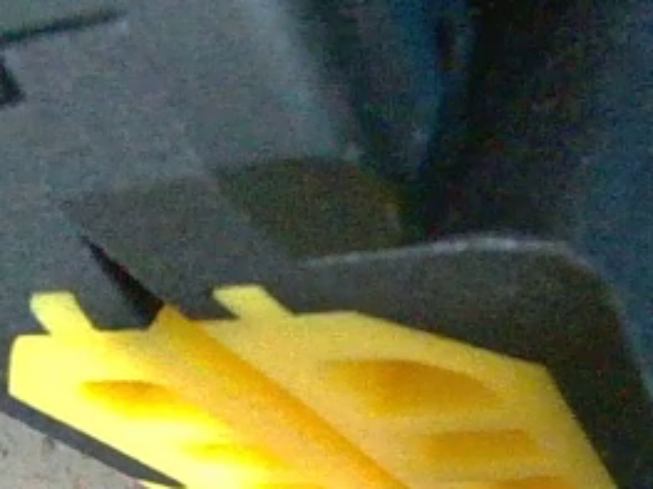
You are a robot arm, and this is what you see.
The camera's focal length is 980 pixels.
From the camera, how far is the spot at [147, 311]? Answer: 61 millimeters
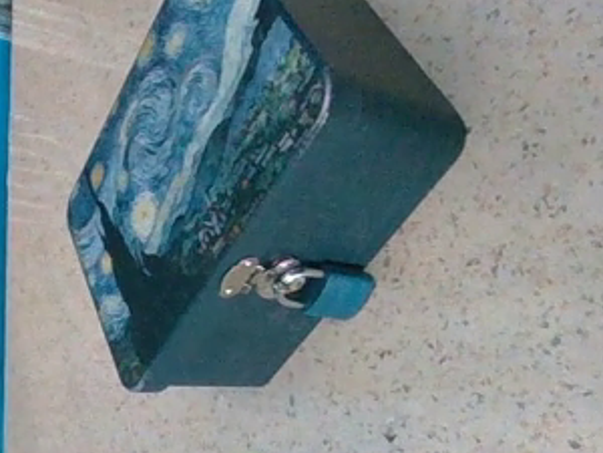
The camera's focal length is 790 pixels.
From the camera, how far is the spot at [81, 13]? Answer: 625 millimeters
